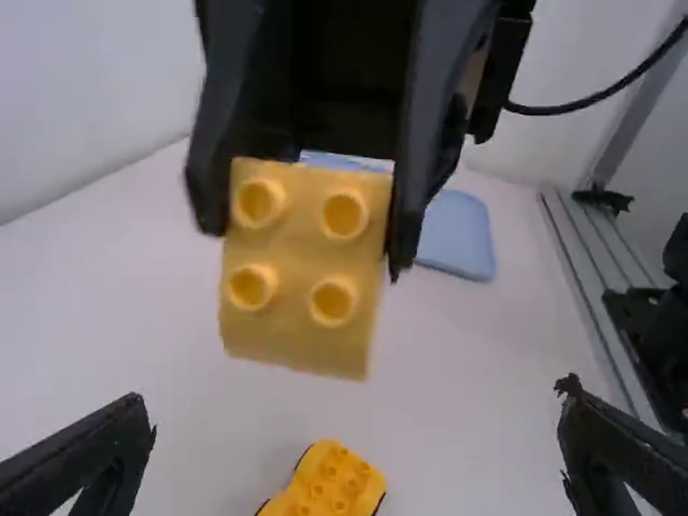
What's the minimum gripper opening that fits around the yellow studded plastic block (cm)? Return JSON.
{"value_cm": 3.0}

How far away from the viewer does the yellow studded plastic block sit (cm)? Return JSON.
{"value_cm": 7.6}

